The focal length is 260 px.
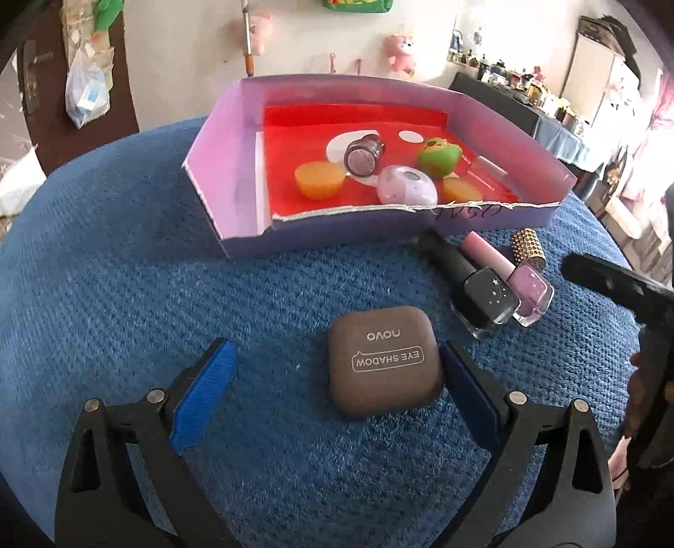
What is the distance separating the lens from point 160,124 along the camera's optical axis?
1008 millimetres

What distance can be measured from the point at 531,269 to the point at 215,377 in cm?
19.9

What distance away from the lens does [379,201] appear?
0.196m

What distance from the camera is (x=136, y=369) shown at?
0.330 ft

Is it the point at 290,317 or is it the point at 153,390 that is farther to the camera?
the point at 290,317

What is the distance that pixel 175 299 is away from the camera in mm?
130

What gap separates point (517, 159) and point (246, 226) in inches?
11.91

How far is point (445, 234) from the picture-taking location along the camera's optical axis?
177 mm

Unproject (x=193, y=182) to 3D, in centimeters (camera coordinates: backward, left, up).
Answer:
(-10.4, 6.6, 4.0)

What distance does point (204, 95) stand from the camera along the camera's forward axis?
983 mm

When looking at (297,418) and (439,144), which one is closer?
(297,418)

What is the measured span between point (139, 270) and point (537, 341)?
0.890 feet

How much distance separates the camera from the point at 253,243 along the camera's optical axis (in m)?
0.135

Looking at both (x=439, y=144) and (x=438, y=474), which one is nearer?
(x=438, y=474)

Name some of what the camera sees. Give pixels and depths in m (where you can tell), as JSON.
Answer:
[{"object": "brown eye shadow case", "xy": [386, 361], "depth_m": 0.099}, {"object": "purple tray", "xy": [235, 168]}, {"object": "blue table", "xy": [126, 296], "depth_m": 0.126}]

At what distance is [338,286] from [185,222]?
4.86 inches

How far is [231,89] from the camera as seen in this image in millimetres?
191

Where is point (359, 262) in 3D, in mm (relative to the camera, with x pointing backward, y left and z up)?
(-158, -15, 4)
